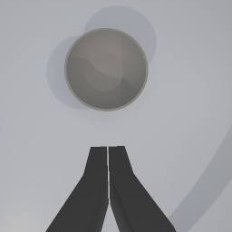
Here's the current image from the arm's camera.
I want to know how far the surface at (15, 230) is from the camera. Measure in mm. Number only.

290

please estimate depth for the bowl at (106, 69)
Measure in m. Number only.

0.279

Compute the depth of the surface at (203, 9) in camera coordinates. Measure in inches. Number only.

11.7

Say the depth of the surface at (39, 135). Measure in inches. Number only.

10.9

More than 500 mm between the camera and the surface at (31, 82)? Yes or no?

No

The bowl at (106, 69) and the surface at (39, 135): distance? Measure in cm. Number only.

14.4

